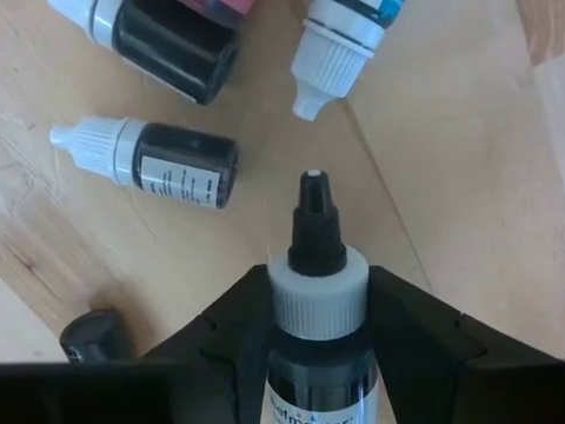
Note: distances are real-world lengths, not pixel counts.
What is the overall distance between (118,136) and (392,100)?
71 millimetres

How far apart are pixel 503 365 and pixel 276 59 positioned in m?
0.083

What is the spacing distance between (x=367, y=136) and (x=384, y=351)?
5.6 cm

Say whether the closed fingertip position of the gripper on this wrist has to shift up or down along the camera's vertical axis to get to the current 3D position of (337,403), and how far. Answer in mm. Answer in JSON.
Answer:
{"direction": "down", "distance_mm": 28}

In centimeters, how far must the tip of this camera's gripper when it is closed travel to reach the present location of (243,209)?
3.1

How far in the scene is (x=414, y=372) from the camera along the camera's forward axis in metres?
0.074

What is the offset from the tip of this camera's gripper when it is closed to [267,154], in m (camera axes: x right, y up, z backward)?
(-0.014, 0.036, -0.001)

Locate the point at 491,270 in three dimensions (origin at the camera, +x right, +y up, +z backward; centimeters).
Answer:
(6.6, -1.9, -12.1)

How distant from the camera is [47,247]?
0.425 ft

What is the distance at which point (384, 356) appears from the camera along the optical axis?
88mm

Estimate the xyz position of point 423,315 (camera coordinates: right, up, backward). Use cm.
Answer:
(2.7, -2.0, -7.4)

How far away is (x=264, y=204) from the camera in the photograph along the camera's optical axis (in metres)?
0.116

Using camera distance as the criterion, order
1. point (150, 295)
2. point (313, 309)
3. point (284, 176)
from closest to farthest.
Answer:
point (313, 309), point (284, 176), point (150, 295)

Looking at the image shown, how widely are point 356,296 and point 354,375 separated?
0.020 meters

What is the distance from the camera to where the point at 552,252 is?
0.117 metres

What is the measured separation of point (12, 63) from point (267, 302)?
0.095 metres

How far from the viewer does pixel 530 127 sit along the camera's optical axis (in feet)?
0.334

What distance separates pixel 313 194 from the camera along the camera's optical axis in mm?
90

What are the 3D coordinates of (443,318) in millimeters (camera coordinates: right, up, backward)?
(30, -20, -72)

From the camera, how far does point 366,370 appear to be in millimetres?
96

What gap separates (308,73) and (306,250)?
4.1 cm

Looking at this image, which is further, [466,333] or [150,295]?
[150,295]

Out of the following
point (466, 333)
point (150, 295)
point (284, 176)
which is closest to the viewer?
point (466, 333)

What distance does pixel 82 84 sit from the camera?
0.345 feet

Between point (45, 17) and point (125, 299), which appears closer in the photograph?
point (45, 17)

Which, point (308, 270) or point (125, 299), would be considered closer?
point (308, 270)

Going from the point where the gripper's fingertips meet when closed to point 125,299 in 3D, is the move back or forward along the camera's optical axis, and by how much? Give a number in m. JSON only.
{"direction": "forward", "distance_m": 0.028}
